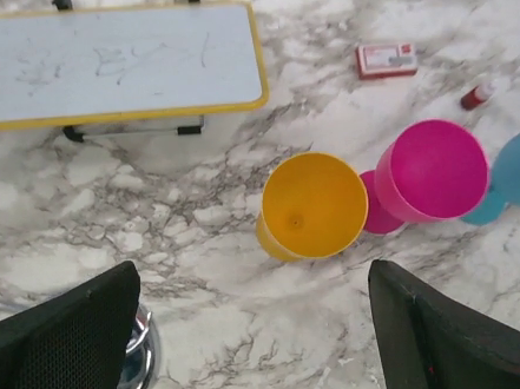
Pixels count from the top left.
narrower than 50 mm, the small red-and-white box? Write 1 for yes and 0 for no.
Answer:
1
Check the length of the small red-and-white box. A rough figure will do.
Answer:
72 mm
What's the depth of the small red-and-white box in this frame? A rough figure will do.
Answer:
543 mm
